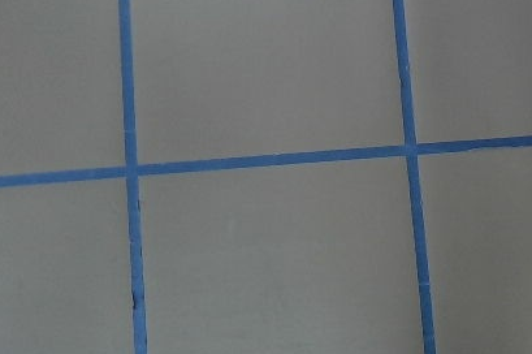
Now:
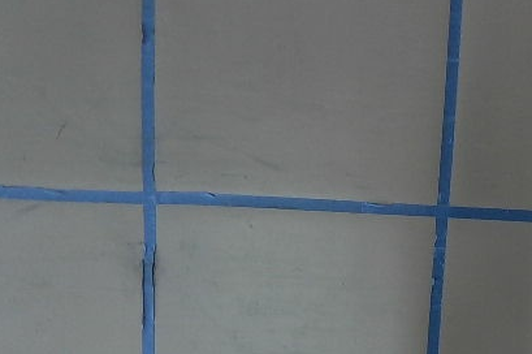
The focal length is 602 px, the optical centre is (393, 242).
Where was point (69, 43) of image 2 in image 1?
[65, 318]
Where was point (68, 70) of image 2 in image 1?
[65, 343]
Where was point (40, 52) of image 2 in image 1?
[38, 330]
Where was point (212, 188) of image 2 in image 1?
out of view
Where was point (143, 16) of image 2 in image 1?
[133, 284]
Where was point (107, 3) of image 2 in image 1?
[99, 277]
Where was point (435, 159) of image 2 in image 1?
out of view
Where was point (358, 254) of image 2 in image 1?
out of view
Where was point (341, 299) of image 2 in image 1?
out of view
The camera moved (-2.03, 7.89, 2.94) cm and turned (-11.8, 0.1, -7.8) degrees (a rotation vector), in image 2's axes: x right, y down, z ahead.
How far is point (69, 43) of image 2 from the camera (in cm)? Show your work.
Same point in image 1: (65, 318)
Lens distortion: small
Without the rotation = (65, 318) rotated by (11.8, -0.1, 7.8) degrees = (64, 148)
Shift in y = 148 - 43 = 105 px
Pixels from centre = 148 - 242 = -94 px
Depth = (focal length * move down - pixels from centre * move ahead) / shift = (602 * 7.89 - (-94) * 2.94) / 105 = (4749.78 - (-276.36)) / 105 = 5026.14 / 105 = 47.9 cm
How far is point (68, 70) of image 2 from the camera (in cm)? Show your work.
Same point in image 1: (65, 343)
Lens distortion: small
Without the rotation = (65, 343) rotated by (11.8, -0.1, 7.8) degrees = (63, 173)
Shift in y = 173 - 70 = 103 px
Pixels from centre = 173 - 242 = -69 px
Depth = (focal length * move down - pixels from centre * move ahead) / shift = (602 * 7.89 - (-69) * 2.94) / 103 = (4749.78 - (-202.86)) / 103 = 4952.64 / 103 = 48.1 cm
